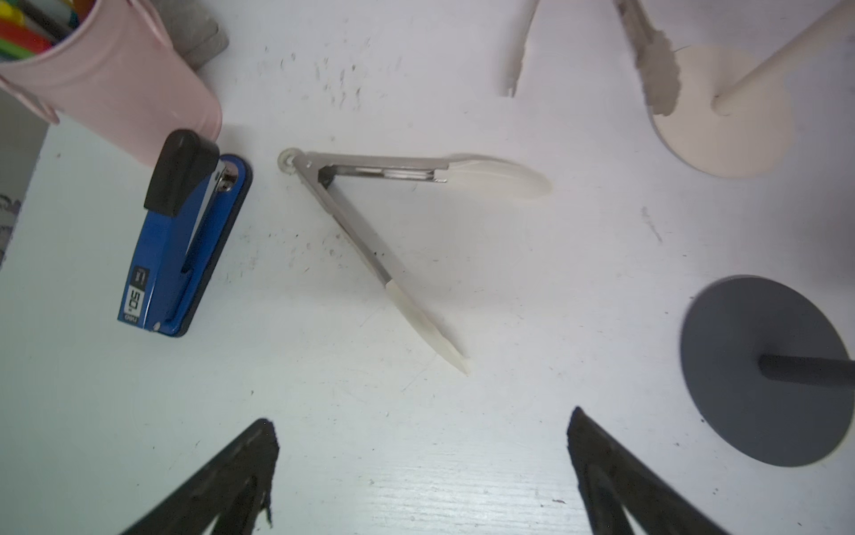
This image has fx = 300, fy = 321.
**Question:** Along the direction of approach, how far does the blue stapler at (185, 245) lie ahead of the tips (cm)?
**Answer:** 15.2 cm

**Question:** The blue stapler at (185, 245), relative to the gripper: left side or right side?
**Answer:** left

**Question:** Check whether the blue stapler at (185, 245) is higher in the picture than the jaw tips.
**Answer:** yes

